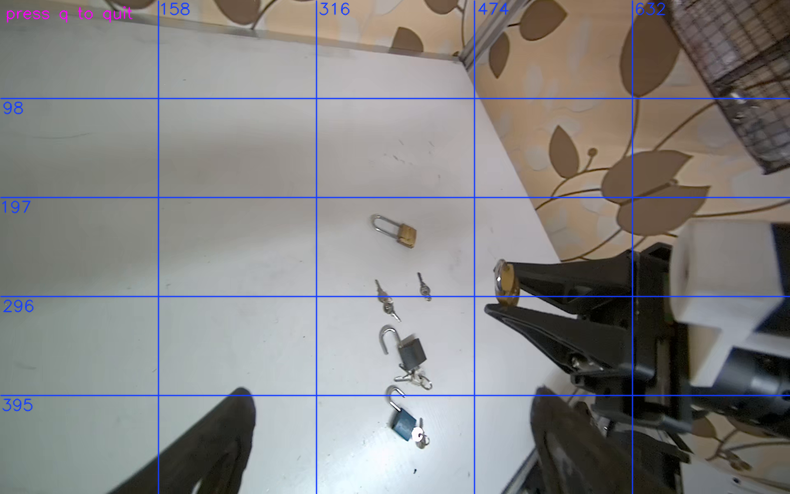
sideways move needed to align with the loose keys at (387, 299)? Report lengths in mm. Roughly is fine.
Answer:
left: 5mm
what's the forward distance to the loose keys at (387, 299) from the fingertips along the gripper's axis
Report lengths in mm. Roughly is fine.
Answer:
250mm
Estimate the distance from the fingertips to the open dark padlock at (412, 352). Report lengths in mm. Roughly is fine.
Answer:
283mm
